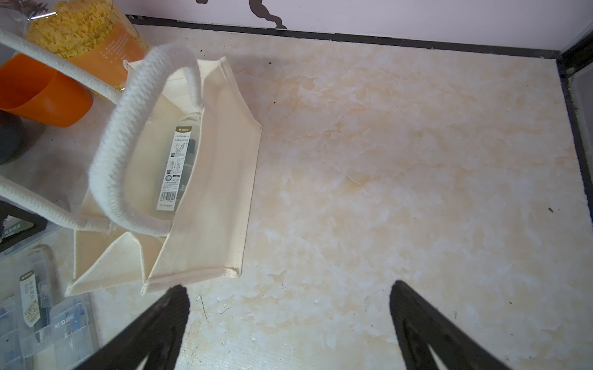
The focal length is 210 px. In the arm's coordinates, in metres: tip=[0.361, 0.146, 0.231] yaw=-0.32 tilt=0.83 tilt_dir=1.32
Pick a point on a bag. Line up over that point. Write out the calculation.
Bag: at (130, 245)
Spot straight below the gripper: (302, 275)
Gap right in the picture ≈ -0.167 m
Gap up in the picture ≈ 0.028 m
Picture right, in the arm's axes = (cos(yaw), sin(yaw)) = (cos(-0.32), sin(-0.32)) = (0.949, -0.315)
Picture up, in the arm's axes = (-sin(yaw), cos(yaw)) = (0.315, 0.949)
Move = gap right · picture right + gap up · picture up = -0.167 · (0.949, -0.315) + 0.028 · (0.315, 0.949) = (-0.150, 0.079) m
Goal = tip + move = (0.361, 0.146) + (-0.150, 0.079) = (0.211, 0.225) m
Distance to move = √((-0.150)² + 0.079²) = 0.170 m
Lined up to begin with (within 0.02 m)? 0.170 ≥ 0.02, so no
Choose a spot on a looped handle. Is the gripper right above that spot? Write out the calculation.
Looped handle: at (170, 57)
Spot straight below the gripper: (302, 275)
Gap right in the picture ≈ -0.060 m
Gap up in the picture ≈ 0.105 m
Picture right, in the arm's axes = (cos(yaw), sin(yaw)) = (cos(-0.32), sin(-0.32)) = (0.949, -0.315)
Picture up, in the arm's axes = (-sin(yaw), cos(yaw)) = (0.315, 0.949)
Move = gap right · picture right + gap up · picture up = -0.060 · (0.949, -0.315) + 0.105 · (0.315, 0.949) = (-0.024, 0.119) m
Goal = tip + move = (0.361, 0.146) + (-0.024, 0.119) = (0.337, 0.265) m
Distance to move = √((-0.024)² + 0.119²) = 0.121 m
Lined up (within 0.02 m)? 0.121 ≥ 0.02, so no
